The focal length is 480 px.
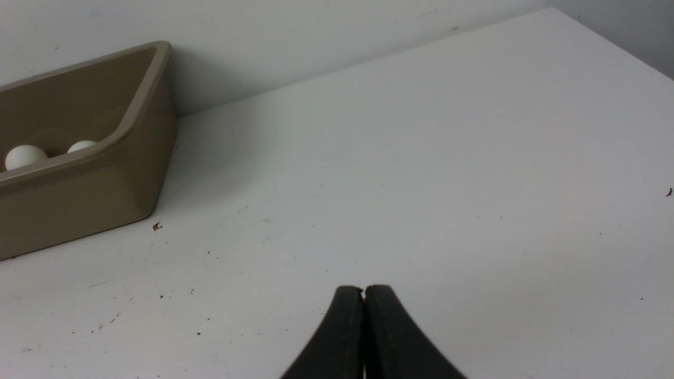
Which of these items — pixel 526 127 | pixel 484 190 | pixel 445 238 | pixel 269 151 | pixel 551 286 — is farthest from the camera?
pixel 269 151

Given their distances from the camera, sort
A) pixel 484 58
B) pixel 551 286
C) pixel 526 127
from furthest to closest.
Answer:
pixel 484 58
pixel 526 127
pixel 551 286

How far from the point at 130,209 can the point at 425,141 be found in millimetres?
258

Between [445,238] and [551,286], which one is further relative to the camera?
[445,238]

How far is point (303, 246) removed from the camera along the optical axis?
0.35m

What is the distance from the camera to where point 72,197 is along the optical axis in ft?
1.25

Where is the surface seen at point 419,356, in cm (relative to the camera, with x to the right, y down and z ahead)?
(1.2, 2.7, 8.2)

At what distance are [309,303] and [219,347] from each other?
62 mm

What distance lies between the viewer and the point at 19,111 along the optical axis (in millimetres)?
523

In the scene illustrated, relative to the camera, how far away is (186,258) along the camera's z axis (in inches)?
14.68

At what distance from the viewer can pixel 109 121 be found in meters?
0.54

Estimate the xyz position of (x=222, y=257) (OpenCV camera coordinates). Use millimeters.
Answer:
(-94, 45, 363)

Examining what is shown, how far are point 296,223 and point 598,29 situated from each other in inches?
18.06

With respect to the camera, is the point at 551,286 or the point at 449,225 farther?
the point at 449,225

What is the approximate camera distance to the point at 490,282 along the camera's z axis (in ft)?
0.94

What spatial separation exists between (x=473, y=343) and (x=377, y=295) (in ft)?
0.57

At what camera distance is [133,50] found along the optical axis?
50.6cm

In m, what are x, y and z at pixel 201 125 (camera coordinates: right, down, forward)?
(-0.165, -0.082, 0.544)

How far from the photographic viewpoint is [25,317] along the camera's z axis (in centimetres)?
36.6

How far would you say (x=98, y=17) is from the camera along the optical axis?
0.50 meters

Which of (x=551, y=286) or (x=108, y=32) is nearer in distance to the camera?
(x=551, y=286)

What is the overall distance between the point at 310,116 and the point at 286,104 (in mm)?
49

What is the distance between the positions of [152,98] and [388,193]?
242 millimetres
